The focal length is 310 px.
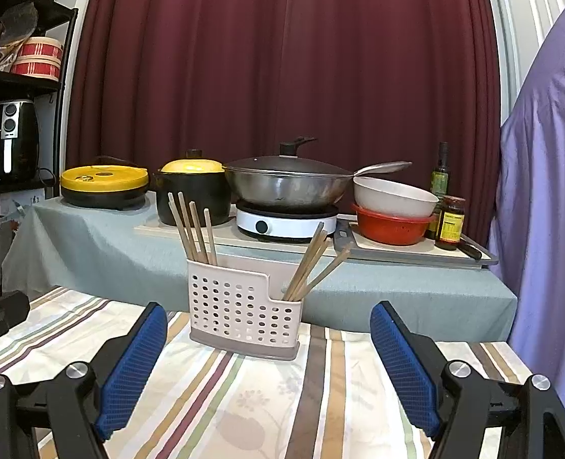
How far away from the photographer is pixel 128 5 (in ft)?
3.26

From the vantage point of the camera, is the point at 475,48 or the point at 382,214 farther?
the point at 475,48

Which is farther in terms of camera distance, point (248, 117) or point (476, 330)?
point (248, 117)

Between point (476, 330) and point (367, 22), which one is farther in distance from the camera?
point (367, 22)

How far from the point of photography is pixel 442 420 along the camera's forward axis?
0.07 m

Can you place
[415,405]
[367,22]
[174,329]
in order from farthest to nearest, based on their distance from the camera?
[367,22], [174,329], [415,405]

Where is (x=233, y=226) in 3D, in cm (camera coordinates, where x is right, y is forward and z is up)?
(-13.0, 82.3, 0.7)

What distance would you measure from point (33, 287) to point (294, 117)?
3.409 ft

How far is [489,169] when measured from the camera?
2.731ft

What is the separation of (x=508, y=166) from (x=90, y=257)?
4.059 feet

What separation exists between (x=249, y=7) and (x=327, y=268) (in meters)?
1.09

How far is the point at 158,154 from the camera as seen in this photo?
1152 mm

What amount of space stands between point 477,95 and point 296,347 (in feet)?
3.02

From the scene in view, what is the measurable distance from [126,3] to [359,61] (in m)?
1.05

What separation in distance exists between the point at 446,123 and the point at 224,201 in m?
0.82

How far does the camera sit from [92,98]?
108.2 centimetres

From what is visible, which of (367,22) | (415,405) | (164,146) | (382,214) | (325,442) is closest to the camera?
(415,405)

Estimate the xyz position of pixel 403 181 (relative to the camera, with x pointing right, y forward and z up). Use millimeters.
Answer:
(440, 1062, 172)

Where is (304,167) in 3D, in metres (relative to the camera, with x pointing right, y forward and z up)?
(0.048, 0.685, 0.138)

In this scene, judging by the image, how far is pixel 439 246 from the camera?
2.340 feet

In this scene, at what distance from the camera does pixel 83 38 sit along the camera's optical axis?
0.99 meters

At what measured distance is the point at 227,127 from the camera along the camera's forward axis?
1.13 meters

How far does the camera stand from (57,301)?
0.53m
